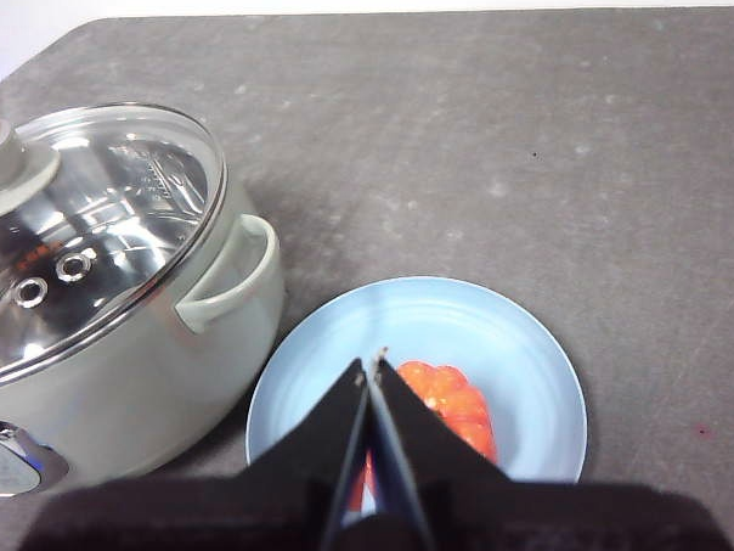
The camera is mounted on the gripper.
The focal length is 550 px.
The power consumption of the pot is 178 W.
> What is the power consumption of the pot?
178 W
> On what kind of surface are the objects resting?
The objects are resting on a flat, grey, mottled surface.
> Work out whether pixel 594,309 or the pumpkin at 451,403 is the more distant one. Answer in a sentence.
When pixel 594,309 and the pumpkin at 451,403 are compared by camera distance, the farther is pixel 594,309.
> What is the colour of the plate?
The plate is light blue.
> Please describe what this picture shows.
A dark gripper is positioned over a light-blue plate holding a ribbed, orange-red, pumpkin-like object, with a lidded cooking pot to the left on a grey surface.
